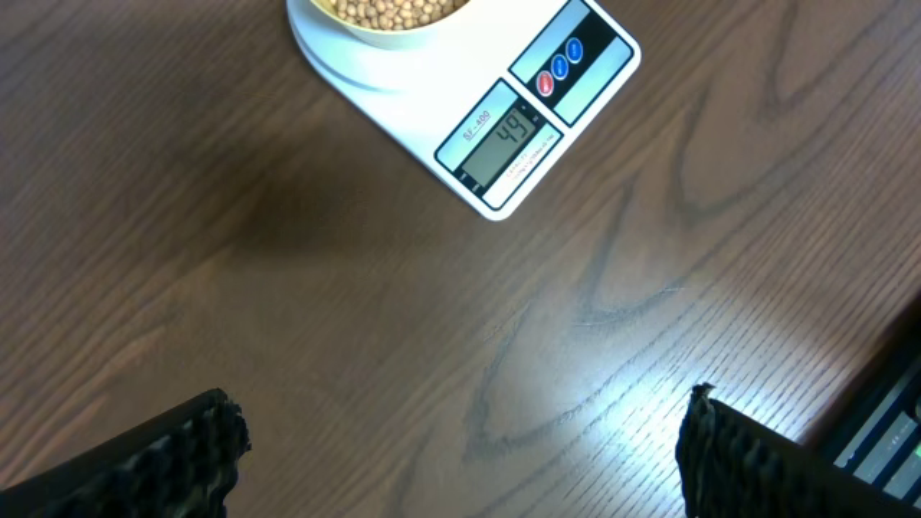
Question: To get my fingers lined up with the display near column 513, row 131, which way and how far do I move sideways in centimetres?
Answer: Right: 3.2 centimeters

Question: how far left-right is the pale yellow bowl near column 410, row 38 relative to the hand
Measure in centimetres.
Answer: Left: 2.8 centimeters

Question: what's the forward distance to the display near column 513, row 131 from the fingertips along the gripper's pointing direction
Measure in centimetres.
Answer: About 23.4 centimeters

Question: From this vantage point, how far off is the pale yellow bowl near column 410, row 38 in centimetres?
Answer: About 25.1 centimeters

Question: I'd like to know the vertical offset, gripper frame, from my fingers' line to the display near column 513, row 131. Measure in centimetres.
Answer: Up: 1.4 centimeters

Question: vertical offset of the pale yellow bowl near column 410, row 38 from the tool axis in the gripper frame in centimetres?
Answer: Up: 6.9 centimeters

